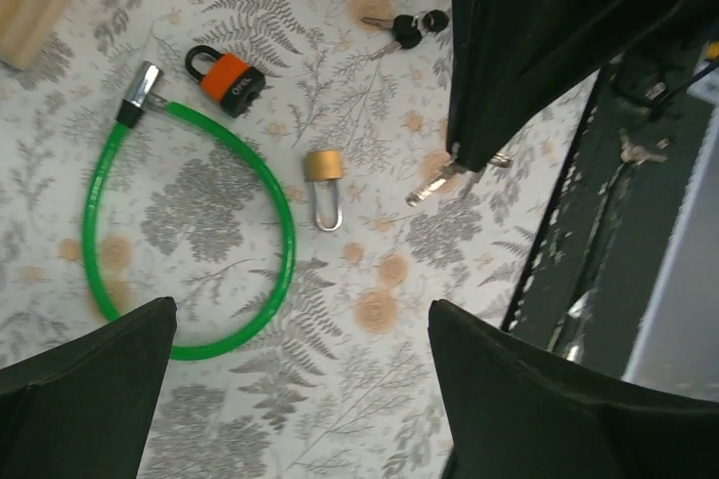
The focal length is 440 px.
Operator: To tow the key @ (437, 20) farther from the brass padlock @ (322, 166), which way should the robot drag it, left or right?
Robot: right
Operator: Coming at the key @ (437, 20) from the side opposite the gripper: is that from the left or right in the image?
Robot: right
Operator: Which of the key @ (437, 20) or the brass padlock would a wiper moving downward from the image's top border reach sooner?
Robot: the key
